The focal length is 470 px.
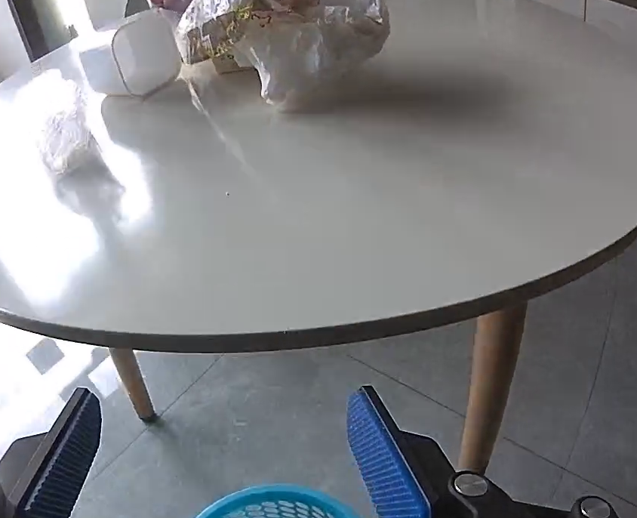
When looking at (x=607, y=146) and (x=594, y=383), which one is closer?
(x=607, y=146)

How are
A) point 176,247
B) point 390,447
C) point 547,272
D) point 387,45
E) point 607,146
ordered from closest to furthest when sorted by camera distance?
1. point 390,447
2. point 547,272
3. point 176,247
4. point 607,146
5. point 387,45

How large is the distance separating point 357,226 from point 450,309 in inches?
2.13

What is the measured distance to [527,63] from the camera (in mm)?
333

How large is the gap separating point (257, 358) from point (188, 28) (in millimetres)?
825

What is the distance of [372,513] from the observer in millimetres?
749

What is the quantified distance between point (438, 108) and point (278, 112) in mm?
100

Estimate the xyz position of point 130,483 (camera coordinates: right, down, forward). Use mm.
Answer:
(-361, 454, 799)

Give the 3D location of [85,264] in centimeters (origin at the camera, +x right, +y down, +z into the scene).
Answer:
(-10.1, 0.2, 18.6)

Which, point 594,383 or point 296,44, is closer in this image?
point 296,44

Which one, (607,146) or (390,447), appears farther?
(607,146)

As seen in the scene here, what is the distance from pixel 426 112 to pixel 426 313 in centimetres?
15.7

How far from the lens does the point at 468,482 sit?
0.078 meters

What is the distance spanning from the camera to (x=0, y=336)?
3.624ft

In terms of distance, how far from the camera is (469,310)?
0.518 ft

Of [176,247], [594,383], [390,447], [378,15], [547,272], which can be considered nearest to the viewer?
[390,447]

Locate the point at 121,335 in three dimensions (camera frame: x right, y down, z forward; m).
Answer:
(-0.070, 0.028, 0.155)

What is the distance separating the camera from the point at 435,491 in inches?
3.05

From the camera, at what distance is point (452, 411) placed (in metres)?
0.895

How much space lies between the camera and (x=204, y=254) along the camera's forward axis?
0.185 m

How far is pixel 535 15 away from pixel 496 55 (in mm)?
218

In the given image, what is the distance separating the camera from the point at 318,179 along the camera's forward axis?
219mm

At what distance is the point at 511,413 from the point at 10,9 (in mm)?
2217
